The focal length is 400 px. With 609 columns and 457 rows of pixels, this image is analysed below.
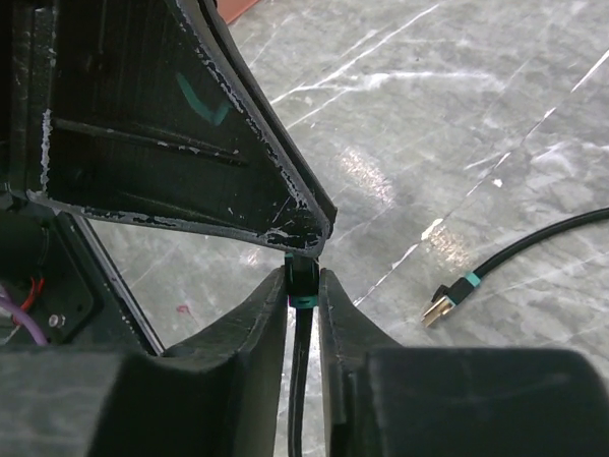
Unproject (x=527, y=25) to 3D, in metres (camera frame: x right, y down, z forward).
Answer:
(0.156, -0.142, 0.273)

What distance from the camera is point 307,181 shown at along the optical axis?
124mm

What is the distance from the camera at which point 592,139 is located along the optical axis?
0.784ft

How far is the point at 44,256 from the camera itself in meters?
0.368

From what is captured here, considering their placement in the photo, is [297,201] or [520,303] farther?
[520,303]

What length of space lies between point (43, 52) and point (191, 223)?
0.054 m

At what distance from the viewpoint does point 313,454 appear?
0.251 meters

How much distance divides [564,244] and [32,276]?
0.421 metres

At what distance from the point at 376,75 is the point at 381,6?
65 millimetres

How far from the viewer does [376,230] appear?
0.275m

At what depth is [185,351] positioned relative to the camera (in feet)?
0.245

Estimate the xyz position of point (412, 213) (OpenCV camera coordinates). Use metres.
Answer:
(0.073, -0.010, 0.268)

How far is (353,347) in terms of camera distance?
0.078 meters

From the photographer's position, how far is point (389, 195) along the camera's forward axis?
0.278 metres

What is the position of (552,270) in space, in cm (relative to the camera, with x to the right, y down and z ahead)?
(14.6, 2.4, 22.9)

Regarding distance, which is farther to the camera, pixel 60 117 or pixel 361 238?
pixel 361 238

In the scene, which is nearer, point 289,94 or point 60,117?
point 60,117

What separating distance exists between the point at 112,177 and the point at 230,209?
35 mm

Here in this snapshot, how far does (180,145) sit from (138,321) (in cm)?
25.6

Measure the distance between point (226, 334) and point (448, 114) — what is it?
24.6 cm

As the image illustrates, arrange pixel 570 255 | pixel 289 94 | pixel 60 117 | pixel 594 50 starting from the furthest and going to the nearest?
pixel 289 94
pixel 594 50
pixel 570 255
pixel 60 117

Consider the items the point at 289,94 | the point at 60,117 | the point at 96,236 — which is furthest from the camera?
the point at 96,236

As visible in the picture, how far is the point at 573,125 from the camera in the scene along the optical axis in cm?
24.5
